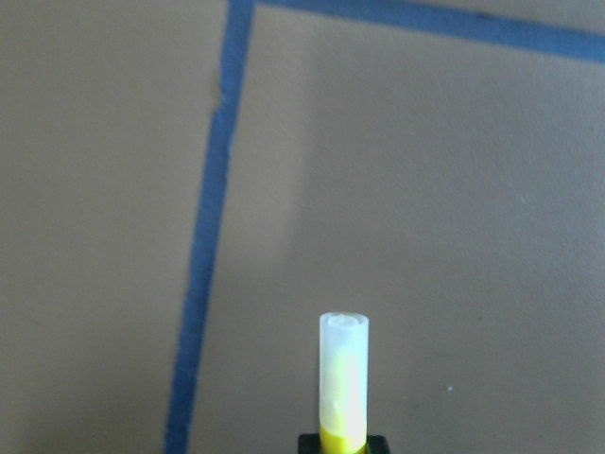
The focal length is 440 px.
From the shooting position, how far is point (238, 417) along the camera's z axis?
0.176m

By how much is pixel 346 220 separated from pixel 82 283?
10.8 cm

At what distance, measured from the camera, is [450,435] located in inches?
6.80

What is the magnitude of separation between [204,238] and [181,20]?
8.5cm

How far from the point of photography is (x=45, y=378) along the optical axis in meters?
0.178

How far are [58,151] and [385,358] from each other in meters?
0.153

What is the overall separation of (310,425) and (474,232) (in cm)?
10.0

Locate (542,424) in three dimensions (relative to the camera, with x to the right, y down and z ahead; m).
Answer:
(0.094, 0.078, 0.172)

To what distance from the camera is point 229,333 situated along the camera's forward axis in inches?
6.88

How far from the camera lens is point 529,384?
0.562 feet

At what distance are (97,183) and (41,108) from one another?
3.7 cm

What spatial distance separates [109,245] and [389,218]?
0.112 metres

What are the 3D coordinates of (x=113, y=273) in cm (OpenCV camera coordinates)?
(-7.6, 1.9, 17.5)

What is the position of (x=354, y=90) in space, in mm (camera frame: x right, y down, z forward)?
(19, -52, 167)

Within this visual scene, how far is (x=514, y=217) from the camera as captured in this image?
0.551 ft

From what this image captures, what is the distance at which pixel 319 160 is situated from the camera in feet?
0.555

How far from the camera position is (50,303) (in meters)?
0.176

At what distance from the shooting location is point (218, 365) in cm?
17.6
